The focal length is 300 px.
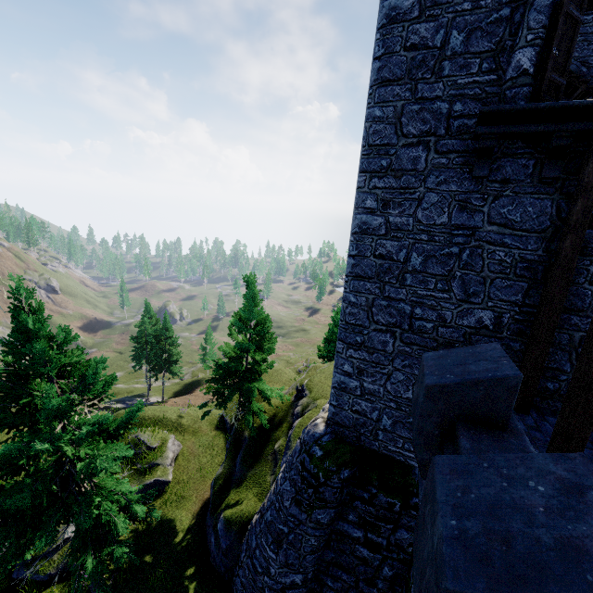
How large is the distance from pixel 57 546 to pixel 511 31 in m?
22.7

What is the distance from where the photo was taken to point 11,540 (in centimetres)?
813

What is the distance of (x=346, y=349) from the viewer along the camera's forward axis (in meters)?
9.20

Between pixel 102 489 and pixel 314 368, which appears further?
pixel 314 368

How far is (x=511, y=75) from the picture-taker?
6211 millimetres

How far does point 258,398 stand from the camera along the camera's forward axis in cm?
2222

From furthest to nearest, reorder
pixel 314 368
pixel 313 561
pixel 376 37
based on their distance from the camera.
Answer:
pixel 314 368 > pixel 313 561 > pixel 376 37

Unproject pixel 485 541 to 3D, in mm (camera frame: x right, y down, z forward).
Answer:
(1450, 1876, 2270)

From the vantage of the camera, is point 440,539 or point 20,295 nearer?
point 440,539

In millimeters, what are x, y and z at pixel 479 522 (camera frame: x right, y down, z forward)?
(1498, 1847, 2428)

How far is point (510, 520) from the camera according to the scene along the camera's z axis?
2371mm

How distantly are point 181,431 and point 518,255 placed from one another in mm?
22497

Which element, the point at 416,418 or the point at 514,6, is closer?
the point at 416,418

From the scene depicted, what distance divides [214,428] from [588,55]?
27953 mm

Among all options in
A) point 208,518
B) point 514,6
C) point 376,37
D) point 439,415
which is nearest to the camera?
point 439,415

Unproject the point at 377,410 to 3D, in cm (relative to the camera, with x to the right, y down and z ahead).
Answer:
(250, 353, 915)

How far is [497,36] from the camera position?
6.34 m

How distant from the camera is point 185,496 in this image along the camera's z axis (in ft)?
54.4

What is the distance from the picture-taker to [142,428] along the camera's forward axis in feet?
61.1

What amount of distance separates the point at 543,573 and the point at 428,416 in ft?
9.70

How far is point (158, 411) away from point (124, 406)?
75.2 ft

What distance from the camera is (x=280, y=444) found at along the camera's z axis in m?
15.8

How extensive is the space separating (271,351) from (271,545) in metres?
9.07
